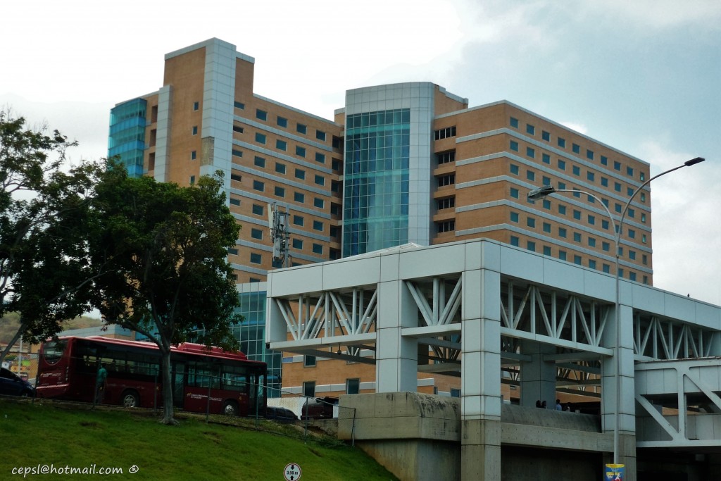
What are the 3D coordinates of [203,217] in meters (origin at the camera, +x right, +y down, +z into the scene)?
(-6.60, -0.98, 40.62)

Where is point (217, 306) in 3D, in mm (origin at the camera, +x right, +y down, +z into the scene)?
(-6222, 2888, 42062)

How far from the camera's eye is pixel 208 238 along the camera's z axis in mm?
40156

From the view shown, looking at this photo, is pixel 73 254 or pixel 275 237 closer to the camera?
pixel 73 254

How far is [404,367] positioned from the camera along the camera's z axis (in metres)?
44.5

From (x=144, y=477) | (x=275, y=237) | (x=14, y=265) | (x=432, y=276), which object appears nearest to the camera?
(x=144, y=477)

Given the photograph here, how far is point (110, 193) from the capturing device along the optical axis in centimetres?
3962

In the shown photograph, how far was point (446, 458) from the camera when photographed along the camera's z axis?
42125 millimetres

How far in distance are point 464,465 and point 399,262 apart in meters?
9.92

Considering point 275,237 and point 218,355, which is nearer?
point 218,355

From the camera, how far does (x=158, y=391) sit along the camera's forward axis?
44375 mm

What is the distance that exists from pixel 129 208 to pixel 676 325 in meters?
34.2

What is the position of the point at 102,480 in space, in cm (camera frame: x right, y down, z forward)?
(-797, 741, 2977)

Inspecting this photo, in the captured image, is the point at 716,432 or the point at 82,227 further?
the point at 716,432

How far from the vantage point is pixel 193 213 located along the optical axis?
4059 cm

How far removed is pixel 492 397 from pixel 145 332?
49.5 ft

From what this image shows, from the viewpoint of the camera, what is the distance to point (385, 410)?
139ft

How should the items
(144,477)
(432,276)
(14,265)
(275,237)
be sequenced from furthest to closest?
(275,237), (432,276), (14,265), (144,477)

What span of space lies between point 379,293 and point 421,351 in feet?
47.4

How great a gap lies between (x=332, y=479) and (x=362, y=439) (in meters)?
6.49

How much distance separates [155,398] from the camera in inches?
1615

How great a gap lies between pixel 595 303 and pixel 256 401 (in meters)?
18.3

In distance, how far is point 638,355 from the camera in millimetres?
51906
